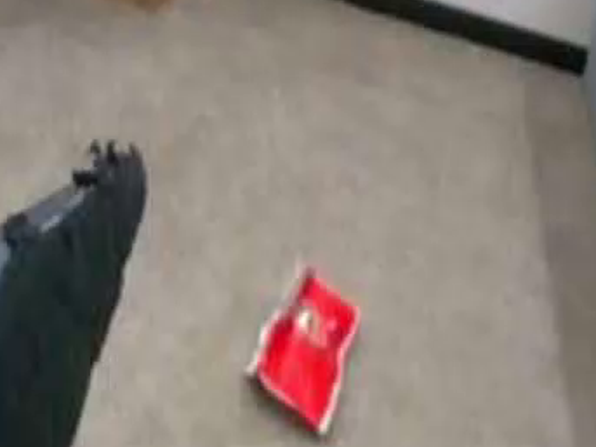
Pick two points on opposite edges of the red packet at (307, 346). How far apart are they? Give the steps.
True size ≈ 8.9 cm
Opposite edges: (268, 320), (343, 371)
Size in pixels = √((343 − 268)² + (371 − 320)²) = 91 px
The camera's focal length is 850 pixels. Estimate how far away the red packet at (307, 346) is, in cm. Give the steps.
Distance = focal length × true size / size in pixels = 850 × 8.9 / 91 = 83.1 cm
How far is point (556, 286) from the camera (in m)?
1.090
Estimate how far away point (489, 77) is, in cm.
165.7
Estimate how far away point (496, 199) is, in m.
1.243
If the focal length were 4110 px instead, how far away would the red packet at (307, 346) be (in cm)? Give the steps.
Distance = focal length × true size / size in pixels = 4110 × 8.9 / 91 = 402.0 cm
